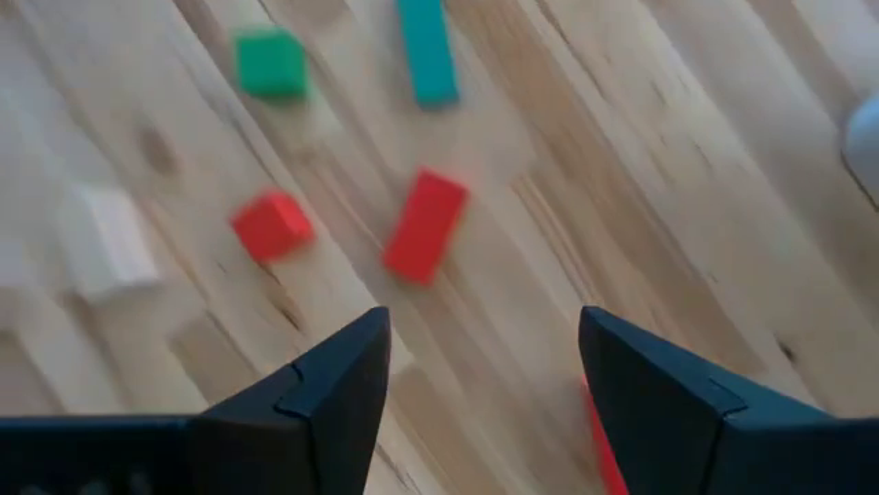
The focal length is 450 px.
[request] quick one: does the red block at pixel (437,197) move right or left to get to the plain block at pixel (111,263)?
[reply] left
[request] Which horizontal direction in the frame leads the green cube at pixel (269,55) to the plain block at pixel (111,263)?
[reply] left
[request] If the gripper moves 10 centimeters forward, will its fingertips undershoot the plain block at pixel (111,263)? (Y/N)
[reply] Y
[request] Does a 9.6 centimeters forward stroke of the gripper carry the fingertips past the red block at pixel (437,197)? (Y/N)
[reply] N
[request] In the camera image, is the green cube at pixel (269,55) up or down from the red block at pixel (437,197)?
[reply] up
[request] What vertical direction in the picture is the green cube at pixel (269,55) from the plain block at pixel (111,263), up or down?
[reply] up
